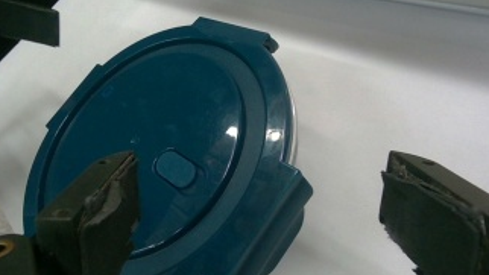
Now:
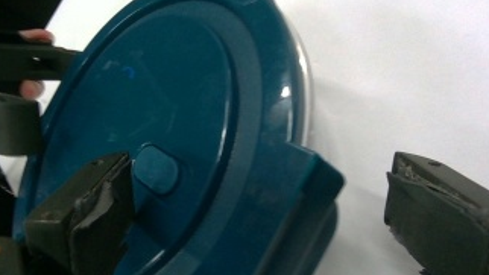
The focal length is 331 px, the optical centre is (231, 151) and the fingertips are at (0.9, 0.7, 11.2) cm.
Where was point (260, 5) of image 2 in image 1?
[265, 60]
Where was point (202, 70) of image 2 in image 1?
[219, 102]
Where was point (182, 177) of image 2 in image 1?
[199, 176]
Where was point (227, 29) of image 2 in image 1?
[238, 72]
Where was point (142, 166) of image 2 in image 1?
[162, 165]
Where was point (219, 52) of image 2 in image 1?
[232, 88]
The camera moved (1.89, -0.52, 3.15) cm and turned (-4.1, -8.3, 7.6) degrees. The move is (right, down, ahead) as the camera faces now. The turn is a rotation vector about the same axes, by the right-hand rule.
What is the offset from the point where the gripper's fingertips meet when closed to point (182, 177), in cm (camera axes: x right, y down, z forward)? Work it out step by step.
Match in image 1: (199, 176)
Lens distortion: small
Corrected for the turn = (199, 176) rotated by (4.1, 8.3, -7.6) degrees = (249, 153)
Disparity in x = 249 − 182 = 67 px
Pixels from centre = 249 − 231 = 18 px
Depth = (focal length × move right − pixels from centre × move ahead) / disparity = (331 × 1.89 − 18 × 3.15) / 67 = (625.59 − 56.7) / 67 = 568.89 / 67 = 8.5 cm
Right of the camera = (x − centre x) × depth / focal length = (182 − 231) × 8.5 / 331 = -1.3 cm
Down from the camera = (y − centre y) × depth / focal length = (177 − 151) × 8.5 / 331 = 0.7 cm
Offset = (right, down, depth) − fingertips = (-1.3, 0.7, 8.5) − (0.9, 0.7, 11.2) = (-2.2, 0.0, -2.7) cm
Is that point where the fingertips would close? maybe
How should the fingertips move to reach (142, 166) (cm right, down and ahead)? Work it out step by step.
Match in image 1: (162, 165)
Lens distortion: small
Corrected for the turn = (162, 165) rotated by (4.1, 8.3, -7.6) degrees = (212, 147)
Disparity in x = 212 − 142 = 70 px
Pixels from centre = 212 − 231 = -19 px
Depth = (focal length × move right − pixels from centre × move ahead) / disparity = (331 × 1.89 − (-19) × 3.15) / 70 = (625.59 − (-59.85)) / 70 = 685.44 / 70 = 9.8 cm
Right of the camera = (x − centre x) × depth / focal length = (142 − 231) × 9.8 / 331 = -2.6 cm
Down from the camera = (y − centre y) × depth / focal length = (166 − 151) × 9.8 / 331 = 0.4 cm
Offset = (right, down, depth) − fingertips = (-2.6, 0.4, 9.8) − (0.9, 0.7, 11.2) = (-3.5, -0.3, -1.4) cm
Is that point where the fingertips would close? maybe
